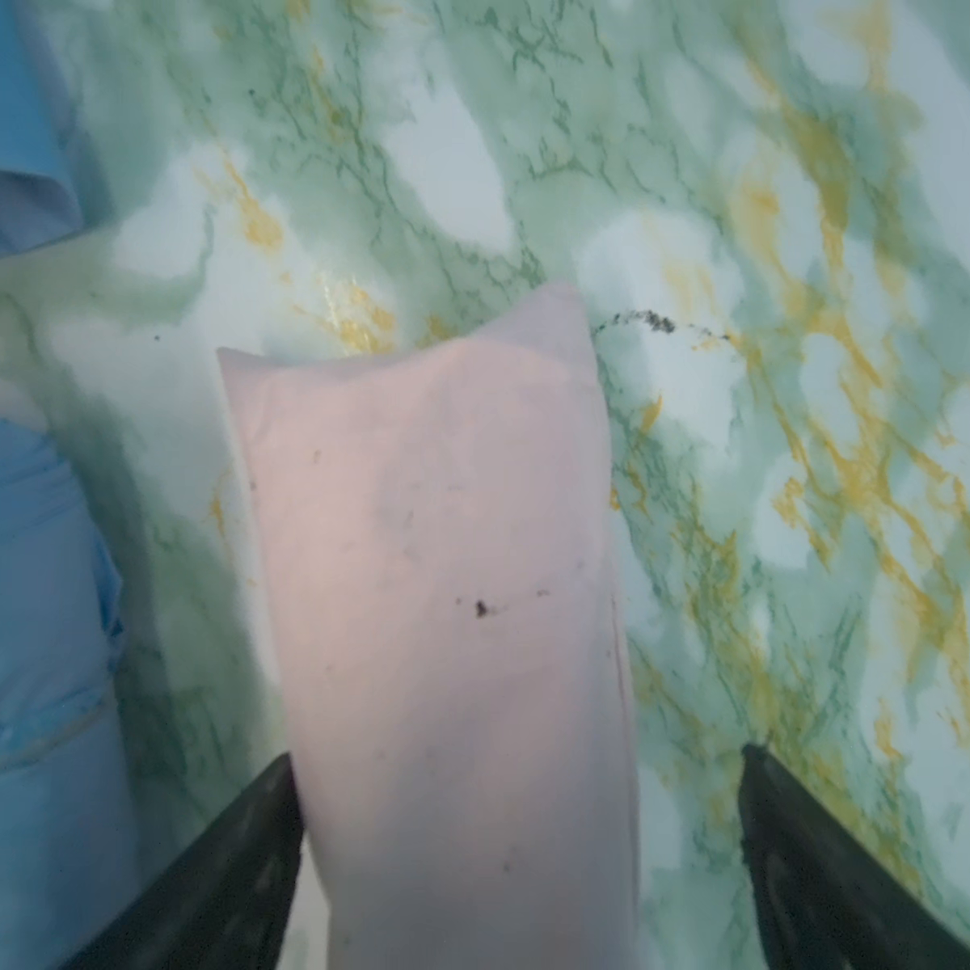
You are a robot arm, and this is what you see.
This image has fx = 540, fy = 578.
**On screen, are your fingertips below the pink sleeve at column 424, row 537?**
Yep.

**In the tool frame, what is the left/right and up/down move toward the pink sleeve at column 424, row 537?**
Left by 0.013 metres, then up by 0.044 metres.

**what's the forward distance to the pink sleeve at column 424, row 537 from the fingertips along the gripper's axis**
0.006 metres.

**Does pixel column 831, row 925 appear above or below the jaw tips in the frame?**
Below.

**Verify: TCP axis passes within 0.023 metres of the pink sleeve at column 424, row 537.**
Nope.

